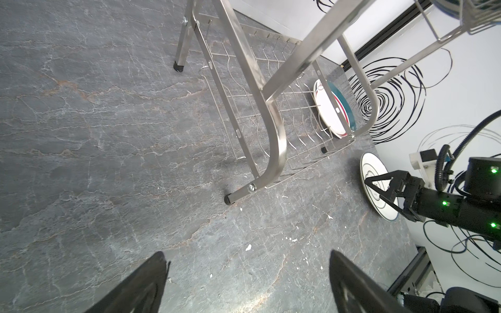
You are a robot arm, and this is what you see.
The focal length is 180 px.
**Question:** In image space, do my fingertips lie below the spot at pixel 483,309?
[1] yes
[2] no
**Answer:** 2

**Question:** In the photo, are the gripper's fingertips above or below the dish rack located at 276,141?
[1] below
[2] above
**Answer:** 1

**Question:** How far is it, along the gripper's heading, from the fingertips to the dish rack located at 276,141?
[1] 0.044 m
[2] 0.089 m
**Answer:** 2

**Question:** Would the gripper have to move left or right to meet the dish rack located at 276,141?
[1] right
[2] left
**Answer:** 1

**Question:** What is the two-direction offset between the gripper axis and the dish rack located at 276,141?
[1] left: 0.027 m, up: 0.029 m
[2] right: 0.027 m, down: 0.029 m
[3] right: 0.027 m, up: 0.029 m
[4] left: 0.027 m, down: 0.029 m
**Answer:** 3

